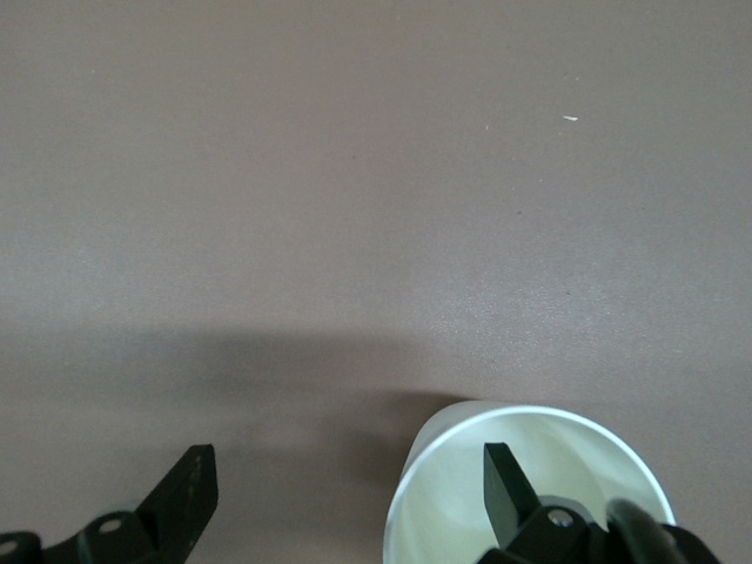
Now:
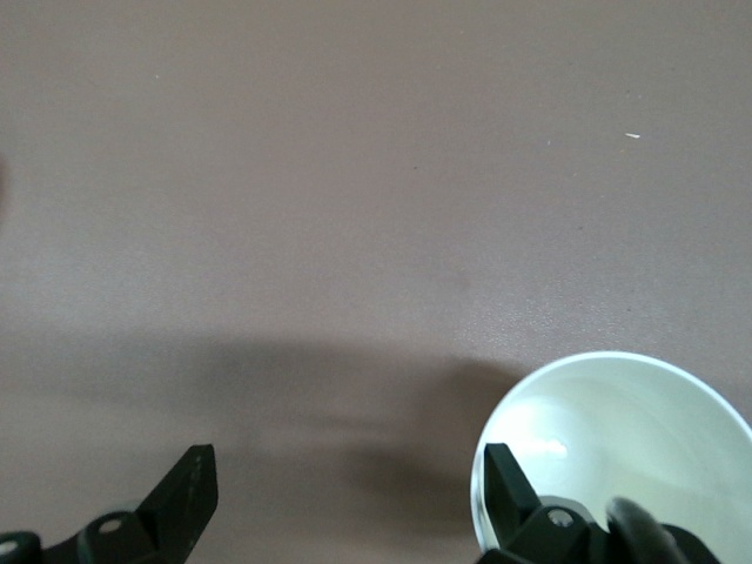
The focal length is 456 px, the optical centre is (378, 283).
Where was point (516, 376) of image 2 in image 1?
[457, 363]
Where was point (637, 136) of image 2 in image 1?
[575, 119]
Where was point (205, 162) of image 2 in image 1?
[143, 158]
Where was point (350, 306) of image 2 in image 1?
[291, 297]
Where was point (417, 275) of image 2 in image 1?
[357, 265]
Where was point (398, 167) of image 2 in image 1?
[337, 157]
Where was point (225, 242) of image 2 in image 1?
[165, 238]
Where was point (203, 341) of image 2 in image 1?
[146, 337]
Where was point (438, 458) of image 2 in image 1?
[381, 446]
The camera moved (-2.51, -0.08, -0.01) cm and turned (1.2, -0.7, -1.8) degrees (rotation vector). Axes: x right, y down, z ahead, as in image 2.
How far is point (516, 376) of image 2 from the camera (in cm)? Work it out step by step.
Match in image 1: (457, 363)
Lens distortion: small
Corrected for the turn = (457, 363) rotated by (-1.2, 0.7, 1.8) degrees = (460, 376)
Parallax in x = 460 - 516 = -56 px
Pixels from centre = 460 - 378 = 82 px
Depth = (focal length · move right - pixels from centre · move ahead) / parallax = (456 · (-2.51) - 82 · (-0.01)) / (-56) = (-1144.56 - (-0.82)) / (-56) = -1143.74 / (-56) = 20.4 cm
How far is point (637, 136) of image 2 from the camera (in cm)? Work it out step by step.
Match in image 1: (575, 119)
Lens distortion: small
Corrected for the turn = (575, 119) rotated by (-1.2, 0.7, 1.8) degrees = (585, 135)
Parallax in x = 585 - 637 = -52 px
Pixels from centre = 585 - 378 = 207 px
Depth = (focal length · move right - pixels from centre · move ahead) / parallax = (456 · (-2.51) - 207 · (-0.01)) / (-52) = (-1144.56 - (-2.07)) / (-52) = -1142.49 / (-52) = 22.0 cm
